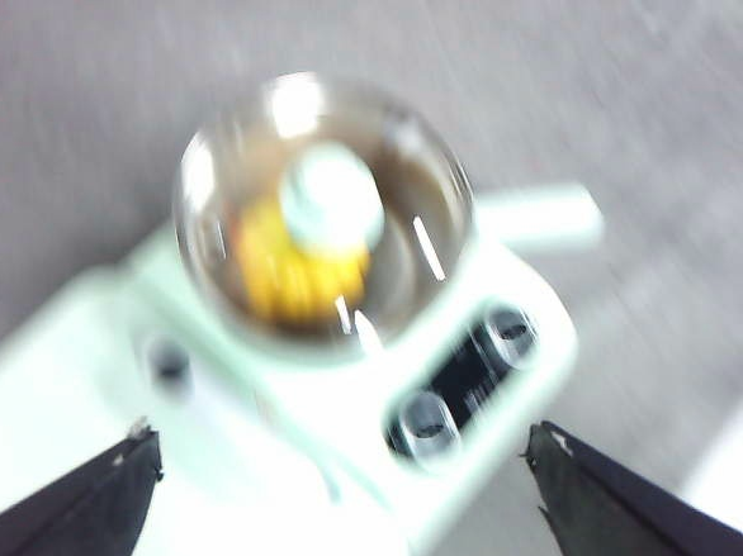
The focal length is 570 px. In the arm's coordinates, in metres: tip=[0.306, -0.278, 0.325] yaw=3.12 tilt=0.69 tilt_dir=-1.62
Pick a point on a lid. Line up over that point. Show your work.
Lid: at (325, 204)
Spot straight below the gripper: (343, 481)
Error right in the image ~ -0.009 m
Error up in the image ~ 0.118 m
Image right, in the arm's axes = (cos(yaw), sin(yaw)) = (cos(3.12), sin(3.12)) = (-1.000, 0.022)
Image up, in the arm's axes = (-sin(yaw), cos(yaw)) = (-0.022, -1.000)
Move = error right * image right + error up * image up = -0.009 * (-1.000, 0.022) + 0.118 * (-0.022, -1.000) = (0.006, -0.118) m
Target = tip + move = (0.306, -0.278) + (0.006, -0.118) = (0.312, -0.396) m
Distance to move = sqrt(0.006**2 + (-0.118)**2) = 0.118 m
Already lined up (within 0.02 m)? 0.118 >= 0.02, so no
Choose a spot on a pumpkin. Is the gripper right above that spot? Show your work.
Pumpkin: at (292, 272)
Spot straight below the gripper: (343, 481)
Error right in the image ~ -0.027 m
Error up in the image ~ 0.103 m
Image right, in the arm's axes = (cos(yaw), sin(yaw)) = (cos(3.12), sin(3.12)) = (-1.000, 0.022)
Image up, in the arm's axes = (-sin(yaw), cos(yaw)) = (-0.022, -1.000)
Move = error right * image right + error up * image up = -0.027 * (-1.000, 0.022) + 0.103 * (-0.022, -1.000) = (0.025, -0.104) m
Target = tip + move = (0.306, -0.278) + (0.025, -0.104) = (0.331, -0.382) m
Distance to move = sqrt(0.025**2 + (-0.104)**2) = 0.107 m
Lined up (within 0.02 m)? 0.107 >= 0.02, so no
